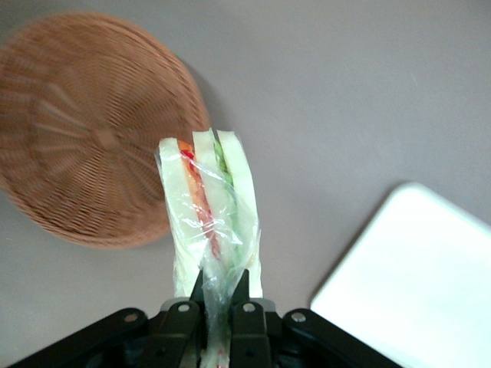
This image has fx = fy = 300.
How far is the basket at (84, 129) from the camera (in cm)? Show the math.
Actual span ~ 28.9 cm
Edge pixels: (105, 15), (105, 247)
Span in pixels = 247 - 15 = 232 px
Distance from the camera = focal length * actual span / span in pixels = 300 * 28.9 / 232 = 37.4 cm
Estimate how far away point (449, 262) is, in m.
0.455
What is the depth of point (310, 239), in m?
0.454
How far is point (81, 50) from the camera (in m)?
0.377
